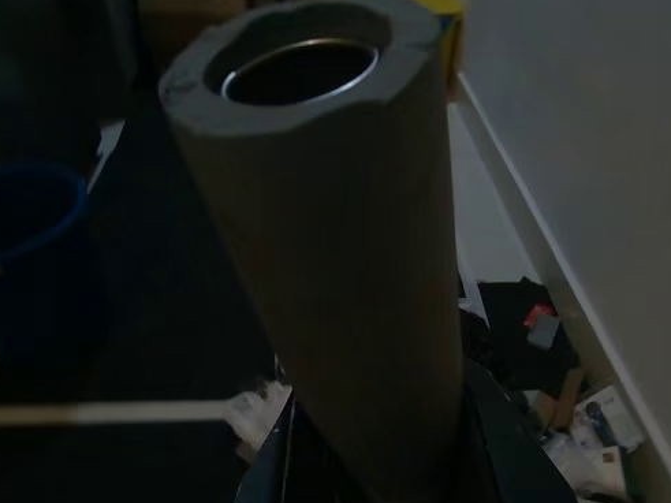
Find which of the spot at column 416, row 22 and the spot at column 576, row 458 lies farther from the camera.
spot at column 576, row 458
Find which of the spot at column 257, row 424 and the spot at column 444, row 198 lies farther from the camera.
spot at column 257, row 424
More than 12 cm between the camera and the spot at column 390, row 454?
No
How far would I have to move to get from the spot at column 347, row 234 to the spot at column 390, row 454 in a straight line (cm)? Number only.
3.2
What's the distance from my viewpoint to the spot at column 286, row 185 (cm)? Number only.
6.1
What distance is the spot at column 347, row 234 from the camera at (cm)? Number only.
6.3
